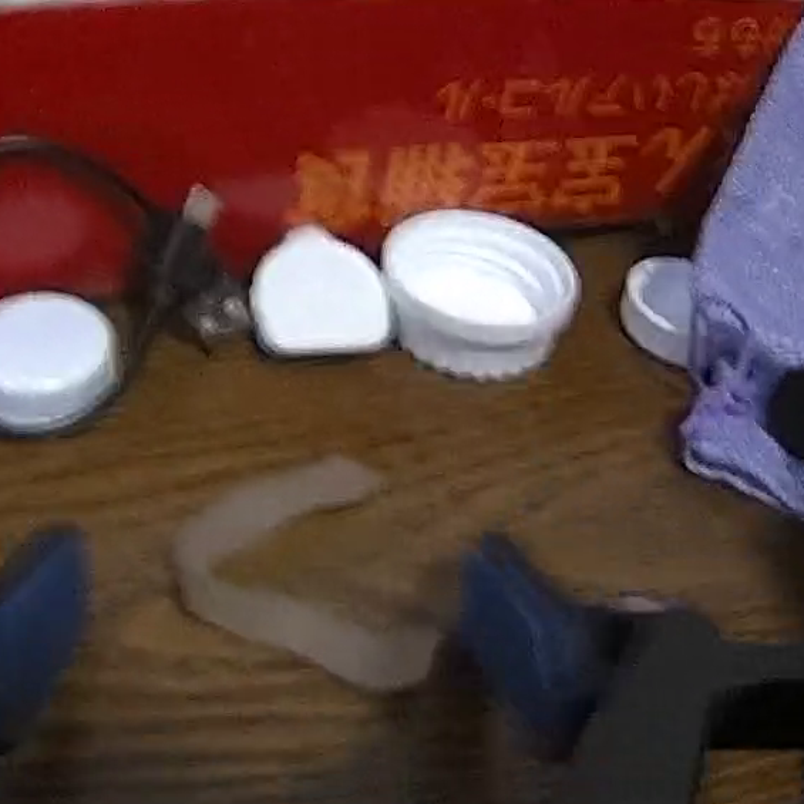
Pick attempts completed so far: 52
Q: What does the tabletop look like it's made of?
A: It looks like wood, or a wood-grain surface, in a brown tone.
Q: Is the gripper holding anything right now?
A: No, its blue-tipped jaws are open and don't appear to be holding anything.
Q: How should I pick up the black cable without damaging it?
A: Hold it by the connector housing rather than tugging on the cord, and avoid bending it sharply.
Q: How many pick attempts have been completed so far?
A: So far, 52 pick attempts have been completed.
Q: Quick one: is the small white case at (315, 296) under 0.013 m wide?
A: nope
